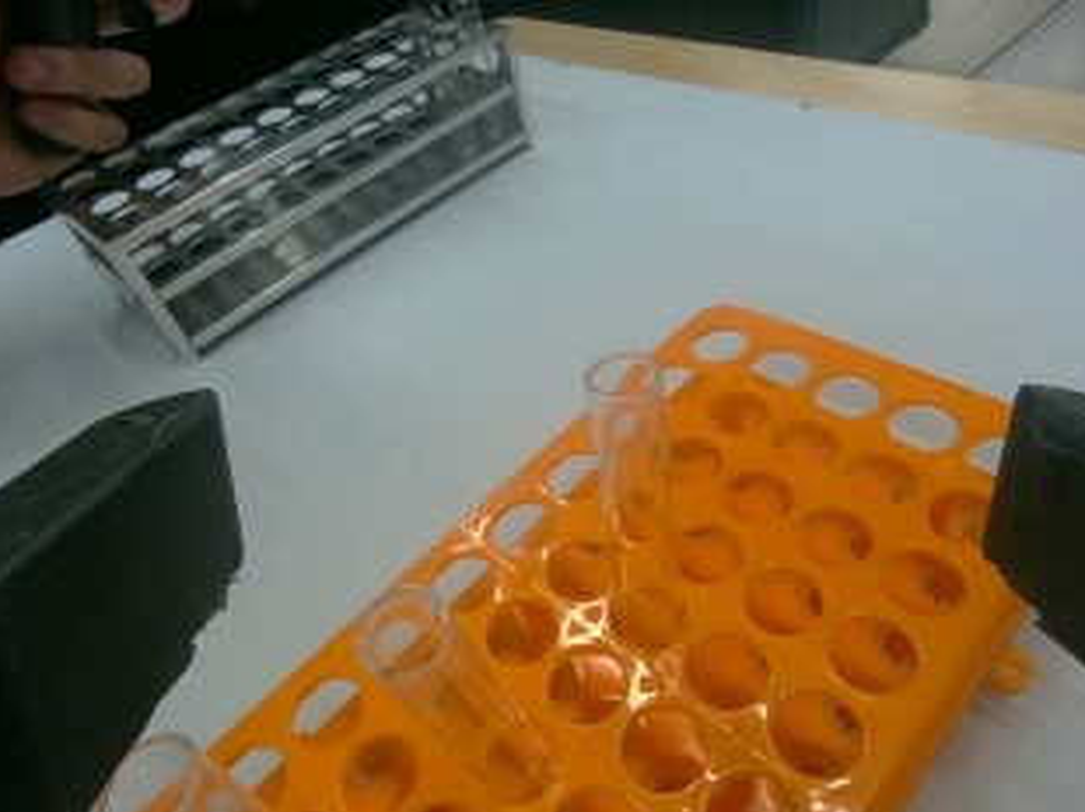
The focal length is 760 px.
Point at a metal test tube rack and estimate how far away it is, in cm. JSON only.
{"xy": [229, 204], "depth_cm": 36.9}
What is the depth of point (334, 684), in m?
0.200
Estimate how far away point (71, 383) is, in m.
0.390
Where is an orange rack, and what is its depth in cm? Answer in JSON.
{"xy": [761, 733], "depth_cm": 15.8}
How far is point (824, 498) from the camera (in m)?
0.196
